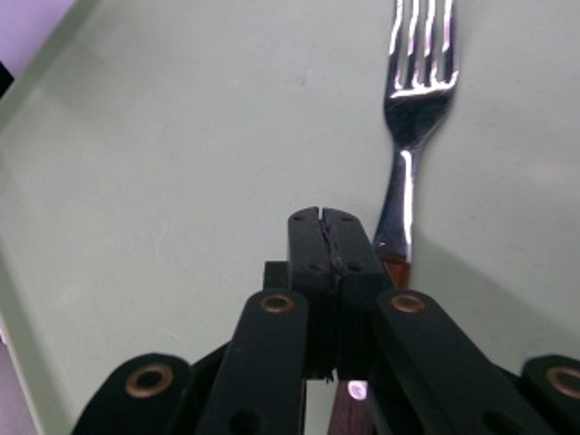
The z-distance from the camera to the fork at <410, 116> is 138 millimeters.
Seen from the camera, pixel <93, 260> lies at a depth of 192 millimeters.
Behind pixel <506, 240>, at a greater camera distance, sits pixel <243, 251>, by 42 millimeters.
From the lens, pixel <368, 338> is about 75 millimeters away.
